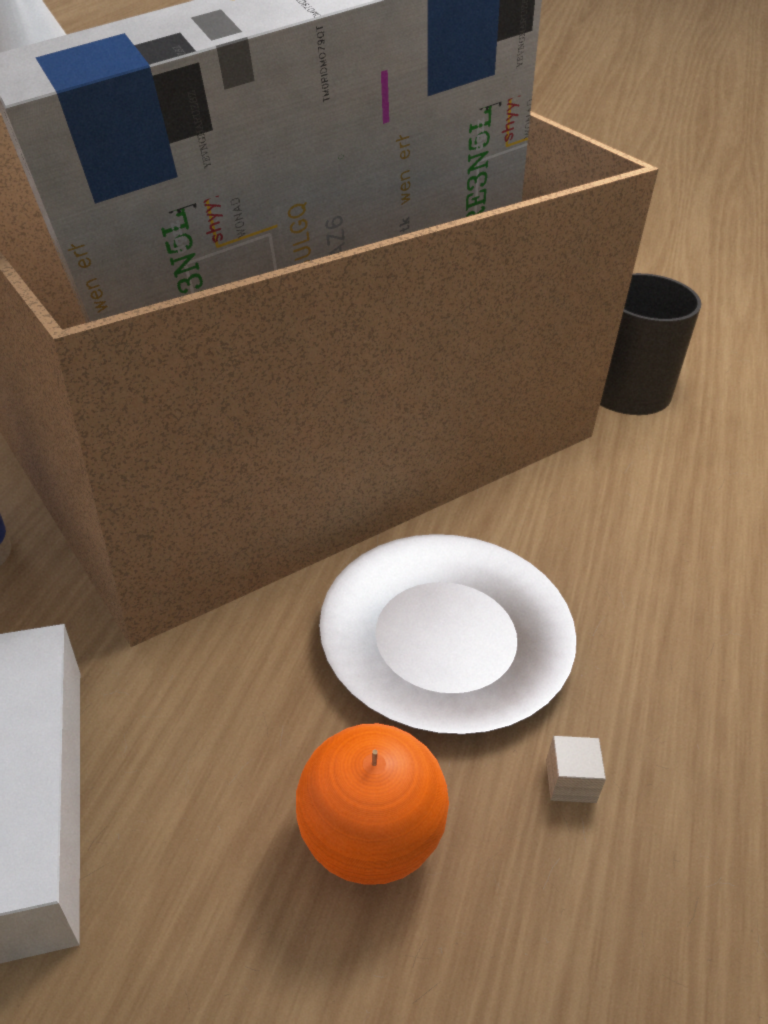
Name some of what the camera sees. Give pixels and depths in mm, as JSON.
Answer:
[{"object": "cube", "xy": [575, 769], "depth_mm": 464}, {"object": "plate", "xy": [447, 633], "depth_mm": 556}]

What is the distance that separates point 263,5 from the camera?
0.439m

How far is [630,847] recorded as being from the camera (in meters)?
0.459

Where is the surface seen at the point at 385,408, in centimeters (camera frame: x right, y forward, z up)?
(0.1, 55.2, 6.5)

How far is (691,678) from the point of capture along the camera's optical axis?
0.542 metres

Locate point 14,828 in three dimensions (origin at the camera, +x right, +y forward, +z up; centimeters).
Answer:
(-17.1, 40.5, -14.6)

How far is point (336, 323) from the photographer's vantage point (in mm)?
487

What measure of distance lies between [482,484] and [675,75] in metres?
1.140

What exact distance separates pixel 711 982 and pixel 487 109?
18.89 inches

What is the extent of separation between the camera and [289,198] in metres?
0.495

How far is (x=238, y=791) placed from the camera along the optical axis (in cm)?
47.4

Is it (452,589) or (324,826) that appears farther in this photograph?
(452,589)

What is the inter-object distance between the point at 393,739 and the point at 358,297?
0.238m

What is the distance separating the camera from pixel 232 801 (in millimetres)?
470

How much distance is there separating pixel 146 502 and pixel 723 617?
0.376 metres

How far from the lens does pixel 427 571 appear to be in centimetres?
59.0

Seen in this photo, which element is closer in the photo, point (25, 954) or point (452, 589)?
point (25, 954)

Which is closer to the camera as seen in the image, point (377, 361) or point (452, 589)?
point (377, 361)
